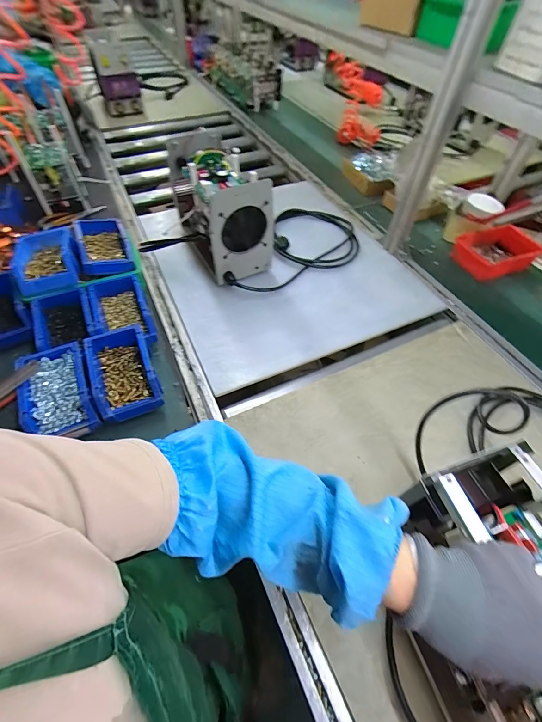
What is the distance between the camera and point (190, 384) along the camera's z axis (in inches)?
25.89

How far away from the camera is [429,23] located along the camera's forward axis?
0.71 m

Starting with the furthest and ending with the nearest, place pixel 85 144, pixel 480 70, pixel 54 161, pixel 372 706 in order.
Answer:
pixel 85 144
pixel 54 161
pixel 480 70
pixel 372 706

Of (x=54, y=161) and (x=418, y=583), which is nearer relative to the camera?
(x=418, y=583)

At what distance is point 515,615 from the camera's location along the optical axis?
8.53 inches

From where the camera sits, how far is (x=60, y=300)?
0.68 meters

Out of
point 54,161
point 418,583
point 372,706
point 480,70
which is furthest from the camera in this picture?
point 54,161

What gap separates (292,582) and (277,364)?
46.1 centimetres

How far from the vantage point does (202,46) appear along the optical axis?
1775 mm

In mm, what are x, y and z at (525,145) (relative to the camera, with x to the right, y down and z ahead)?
(647, -547, 837)

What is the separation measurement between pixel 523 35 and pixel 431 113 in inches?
6.27

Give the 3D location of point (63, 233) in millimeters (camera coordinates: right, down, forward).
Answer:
(-461, -283, 730)

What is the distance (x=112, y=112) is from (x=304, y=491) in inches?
77.24

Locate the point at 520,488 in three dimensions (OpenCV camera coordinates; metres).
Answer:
(0.271, 0.139, 0.357)

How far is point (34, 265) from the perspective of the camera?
0.70m

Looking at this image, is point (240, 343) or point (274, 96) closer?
point (240, 343)

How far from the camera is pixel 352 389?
2.171 feet

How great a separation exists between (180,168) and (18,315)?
519mm

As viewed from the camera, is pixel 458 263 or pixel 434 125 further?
pixel 458 263

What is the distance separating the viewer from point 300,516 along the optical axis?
26.0cm

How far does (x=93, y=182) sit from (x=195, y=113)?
2.712 ft

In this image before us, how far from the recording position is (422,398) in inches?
25.58

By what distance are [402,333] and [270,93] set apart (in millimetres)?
1465
